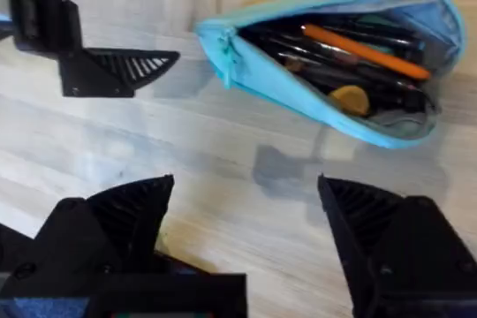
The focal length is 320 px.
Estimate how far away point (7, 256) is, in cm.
187.5
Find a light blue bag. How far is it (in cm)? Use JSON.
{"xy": [249, 71], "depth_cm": 30.2}
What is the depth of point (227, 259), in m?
0.404
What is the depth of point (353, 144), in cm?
33.0
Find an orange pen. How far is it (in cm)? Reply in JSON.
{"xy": [315, 32], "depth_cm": 28.4}
